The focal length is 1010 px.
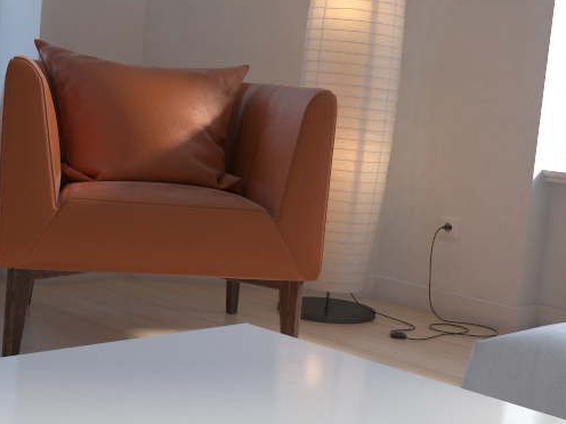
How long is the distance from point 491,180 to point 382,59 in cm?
63

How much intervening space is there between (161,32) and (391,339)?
4.89ft

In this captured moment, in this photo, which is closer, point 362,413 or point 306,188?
point 362,413

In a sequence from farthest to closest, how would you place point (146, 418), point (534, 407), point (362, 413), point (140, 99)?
point (140, 99) → point (534, 407) → point (362, 413) → point (146, 418)

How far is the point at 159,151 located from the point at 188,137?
11 cm

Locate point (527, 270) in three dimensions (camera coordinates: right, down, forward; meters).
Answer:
(0.89, 0.21, 3.62)

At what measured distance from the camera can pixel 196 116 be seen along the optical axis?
3.06 metres

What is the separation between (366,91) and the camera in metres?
3.44

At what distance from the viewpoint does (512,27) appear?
3.60 meters

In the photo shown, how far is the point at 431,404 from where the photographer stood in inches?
42.9

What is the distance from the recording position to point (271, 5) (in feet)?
12.8

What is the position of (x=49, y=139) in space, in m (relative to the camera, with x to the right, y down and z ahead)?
(-0.59, -0.18, 2.61)

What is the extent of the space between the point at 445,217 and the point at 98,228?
159cm

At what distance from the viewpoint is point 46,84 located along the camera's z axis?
8.72ft

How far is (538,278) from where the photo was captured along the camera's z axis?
3689mm

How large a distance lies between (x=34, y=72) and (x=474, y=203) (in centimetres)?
178

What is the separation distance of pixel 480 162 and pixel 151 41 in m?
1.34

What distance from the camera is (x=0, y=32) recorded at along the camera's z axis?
12.3 ft

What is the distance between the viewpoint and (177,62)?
12.9 feet

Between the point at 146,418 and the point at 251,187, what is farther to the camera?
the point at 251,187

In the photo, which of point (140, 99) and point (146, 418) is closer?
point (146, 418)

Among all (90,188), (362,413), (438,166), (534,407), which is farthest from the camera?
(438,166)

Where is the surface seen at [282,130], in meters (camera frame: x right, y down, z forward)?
(0.00, -0.23, 2.87)
